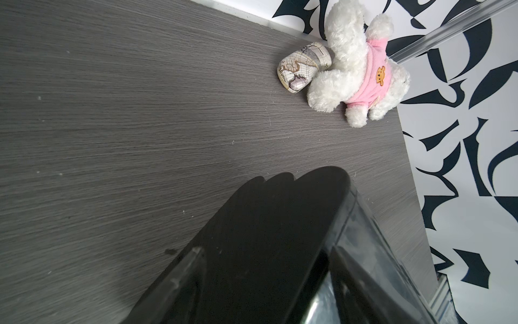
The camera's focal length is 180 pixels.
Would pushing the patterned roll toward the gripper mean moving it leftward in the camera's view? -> yes
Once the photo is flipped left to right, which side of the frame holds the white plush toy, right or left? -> left
